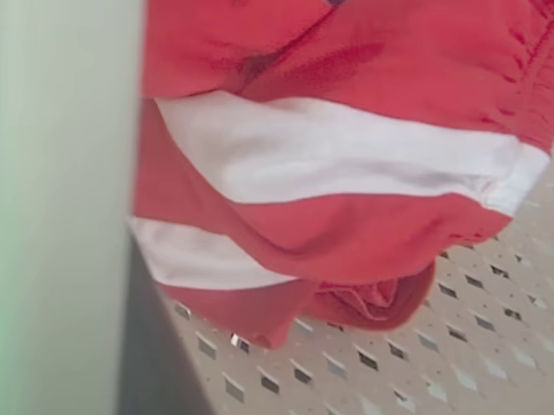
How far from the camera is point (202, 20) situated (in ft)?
0.662

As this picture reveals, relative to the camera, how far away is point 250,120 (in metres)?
0.209

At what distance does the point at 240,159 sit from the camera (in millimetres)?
210

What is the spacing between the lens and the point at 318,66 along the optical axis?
8.45 inches

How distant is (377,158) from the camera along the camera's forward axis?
21.9 centimetres

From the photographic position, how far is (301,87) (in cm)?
21.2

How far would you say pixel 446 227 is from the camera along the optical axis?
0.238 m

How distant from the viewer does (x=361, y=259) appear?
232 millimetres

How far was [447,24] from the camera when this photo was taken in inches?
8.52

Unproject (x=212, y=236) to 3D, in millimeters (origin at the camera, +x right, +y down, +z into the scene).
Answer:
(-21, 10, 228)
